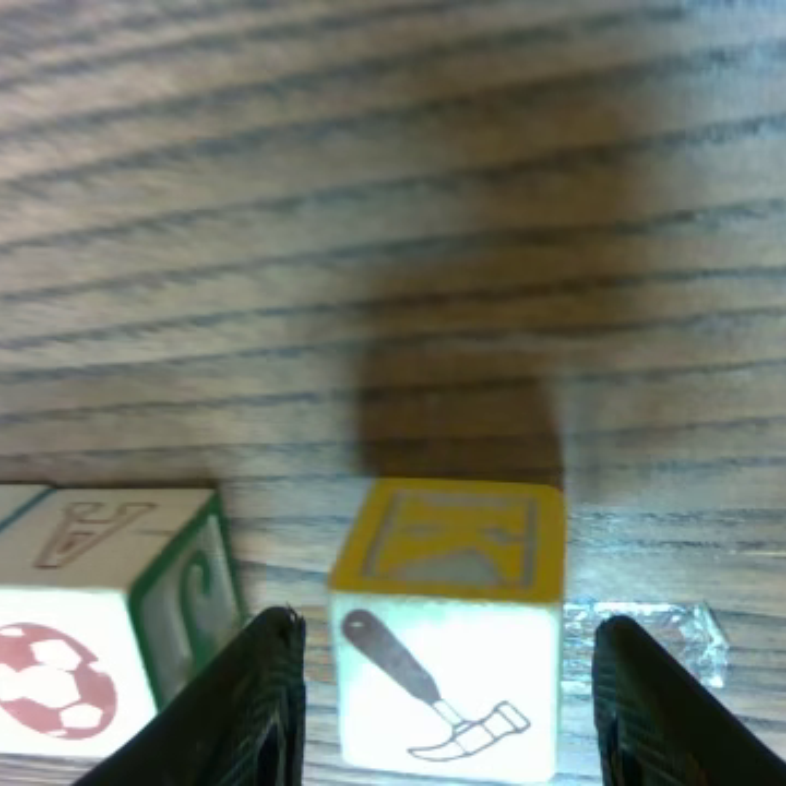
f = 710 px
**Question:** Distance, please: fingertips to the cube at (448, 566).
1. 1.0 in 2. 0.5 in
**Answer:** 2

